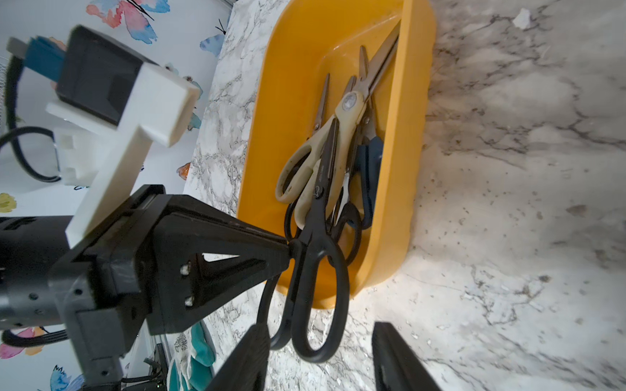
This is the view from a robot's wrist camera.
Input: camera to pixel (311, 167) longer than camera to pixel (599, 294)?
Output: Yes.
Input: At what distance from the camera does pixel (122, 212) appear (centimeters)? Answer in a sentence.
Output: It's 12.4 cm away.
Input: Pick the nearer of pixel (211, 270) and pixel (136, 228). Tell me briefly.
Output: Should be pixel (136, 228).
